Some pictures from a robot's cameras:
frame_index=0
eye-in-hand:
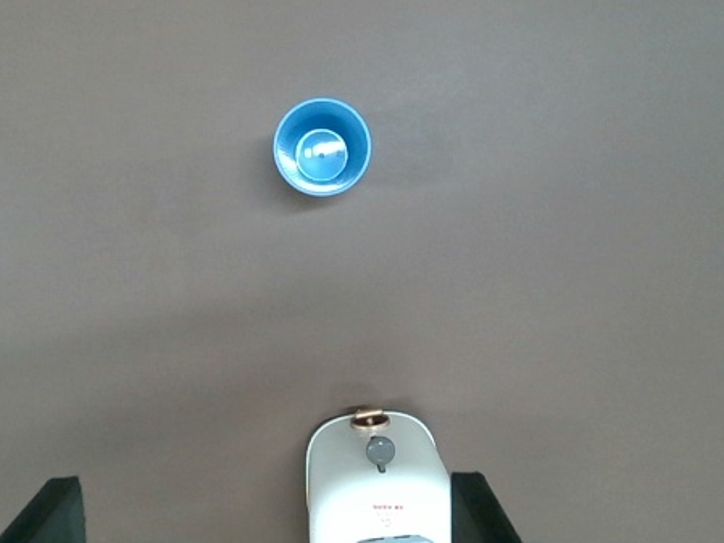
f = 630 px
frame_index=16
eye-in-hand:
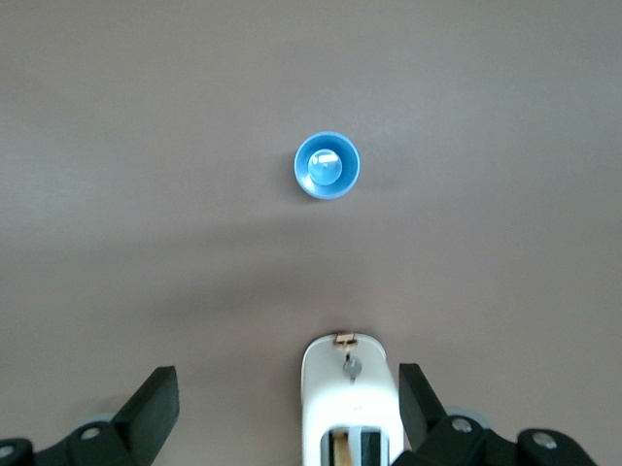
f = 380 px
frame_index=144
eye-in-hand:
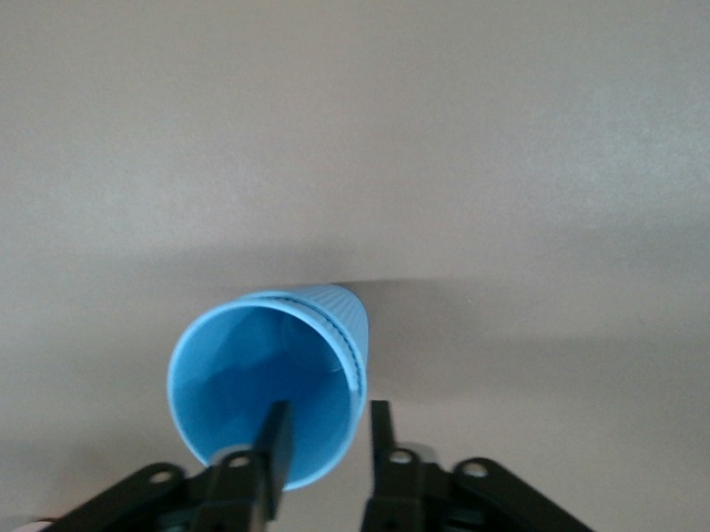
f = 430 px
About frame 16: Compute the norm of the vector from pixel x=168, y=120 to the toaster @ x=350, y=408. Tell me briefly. Around 0.478 m, point to point.
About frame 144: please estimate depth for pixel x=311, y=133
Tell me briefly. 0.282 m or so.
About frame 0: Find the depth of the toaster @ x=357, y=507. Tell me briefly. Estimated at 0.505 m.
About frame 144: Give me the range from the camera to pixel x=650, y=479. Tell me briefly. Around 0.275 m.
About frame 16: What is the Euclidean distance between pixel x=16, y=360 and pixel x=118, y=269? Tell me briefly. Around 0.251 m, point to point.
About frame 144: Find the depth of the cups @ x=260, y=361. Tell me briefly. That's 0.252 m.
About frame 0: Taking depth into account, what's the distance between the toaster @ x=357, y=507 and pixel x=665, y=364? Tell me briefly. About 0.376 m apart.
